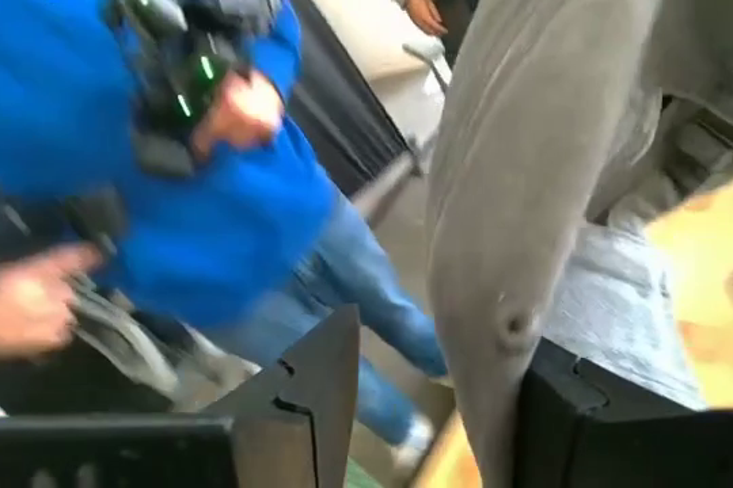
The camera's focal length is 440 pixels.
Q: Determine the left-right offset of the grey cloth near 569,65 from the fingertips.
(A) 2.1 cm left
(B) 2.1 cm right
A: (B)
